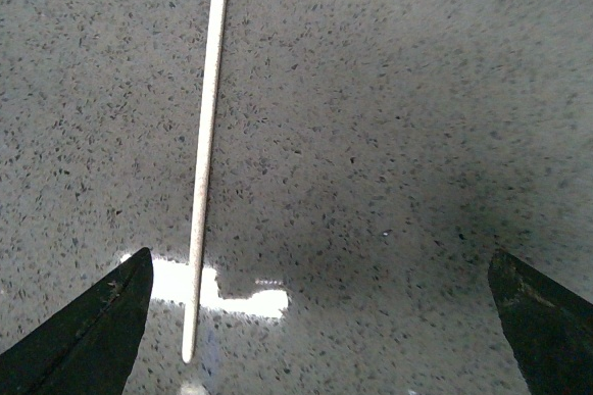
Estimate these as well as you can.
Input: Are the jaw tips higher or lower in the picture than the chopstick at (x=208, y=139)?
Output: Lower.
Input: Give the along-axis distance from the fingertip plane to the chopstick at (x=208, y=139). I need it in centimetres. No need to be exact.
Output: 10 centimetres.
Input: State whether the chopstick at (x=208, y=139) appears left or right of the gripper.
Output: Left.
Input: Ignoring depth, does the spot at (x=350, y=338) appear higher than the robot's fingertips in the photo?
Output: No.
